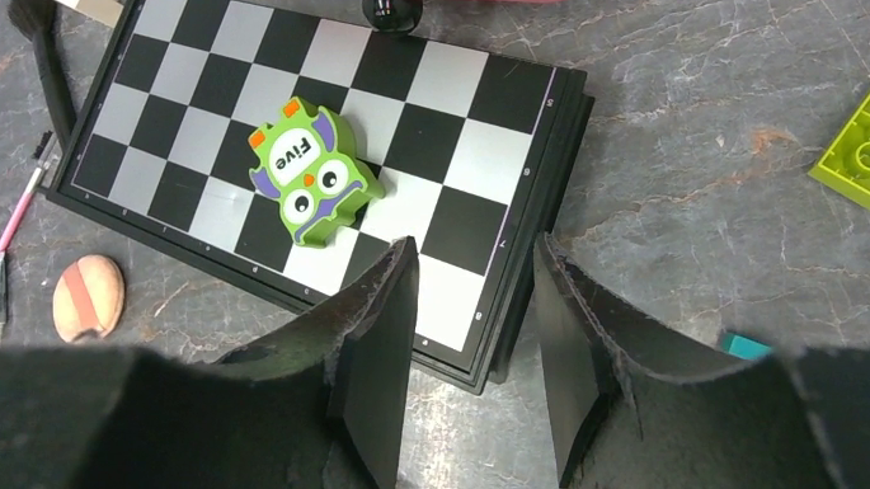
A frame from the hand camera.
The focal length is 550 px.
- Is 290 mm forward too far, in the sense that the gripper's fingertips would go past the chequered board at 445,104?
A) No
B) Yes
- B
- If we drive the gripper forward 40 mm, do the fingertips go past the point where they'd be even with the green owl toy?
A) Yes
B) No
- B
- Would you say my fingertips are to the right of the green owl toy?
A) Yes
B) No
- A
